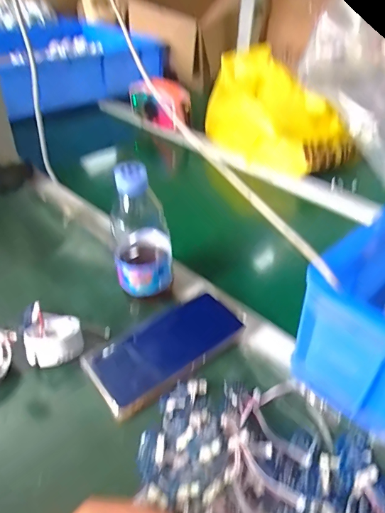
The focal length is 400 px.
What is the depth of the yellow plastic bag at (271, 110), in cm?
81.2
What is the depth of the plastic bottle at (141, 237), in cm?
43.8
